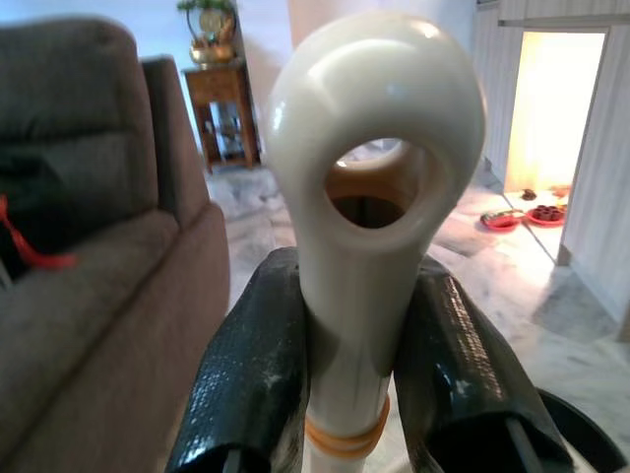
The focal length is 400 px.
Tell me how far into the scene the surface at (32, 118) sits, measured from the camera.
775mm
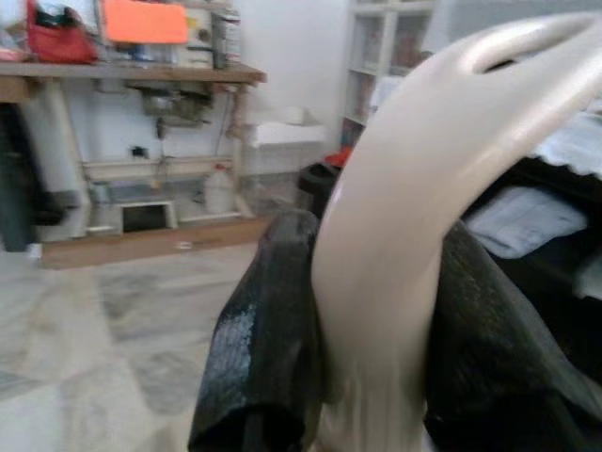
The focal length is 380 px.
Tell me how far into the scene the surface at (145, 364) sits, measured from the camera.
1044mm
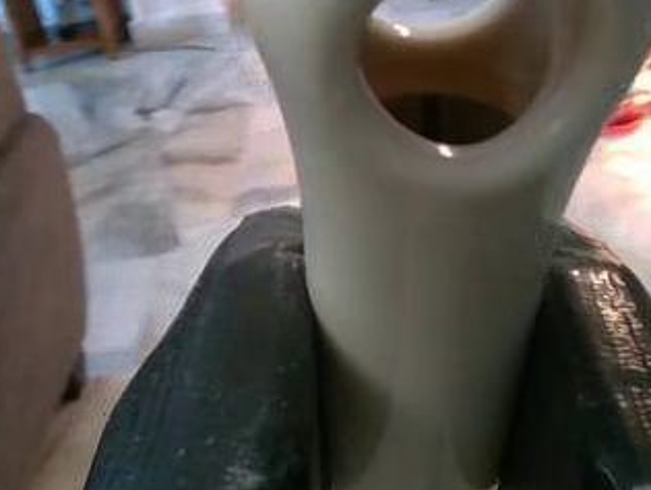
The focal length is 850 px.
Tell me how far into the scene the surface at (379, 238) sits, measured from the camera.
64mm
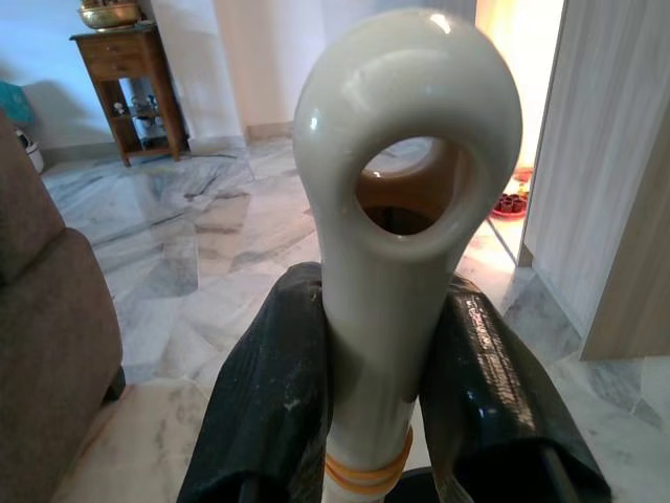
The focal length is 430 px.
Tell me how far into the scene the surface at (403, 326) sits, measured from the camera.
68mm
